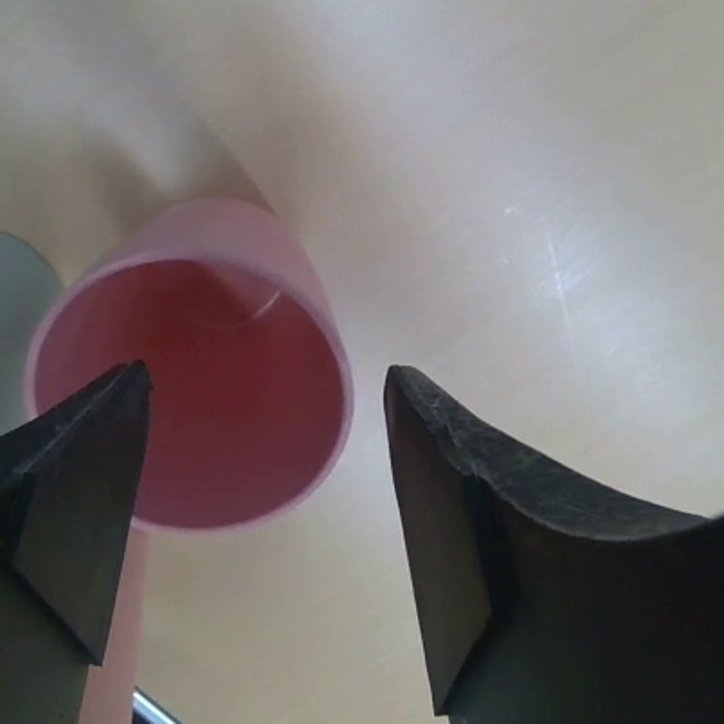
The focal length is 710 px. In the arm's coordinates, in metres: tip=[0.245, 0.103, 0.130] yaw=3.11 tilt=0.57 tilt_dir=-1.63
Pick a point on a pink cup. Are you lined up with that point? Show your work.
Pink cup: pixel (209, 296)
Going straight down, the gripper lands at: (272, 245)
Error right in the image ~ -0.023 m
Error up in the image ~ -0.019 m
Image right, in the arm's axes = (cos(yaw), sin(yaw)) = (cos(3.11), sin(3.11)) = (-1.000, 0.032)
Image up, in the arm's axes = (-sin(yaw), cos(yaw)) = (-0.032, -1.000)
Move = error right * image right + error up * image up = -0.023 * (-1.000, 0.032) + (-0.019) * (-0.032, -1.000) = (0.024, 0.018) m
New position = tip + move = (0.245, 0.103) + (0.024, 0.018) = (0.269, 0.121) m
Length of the move = sqrt(0.024**2 + 0.018**2) = 0.030 m
Lined up (within 0.02 m)? 0.030 >= 0.02, so no
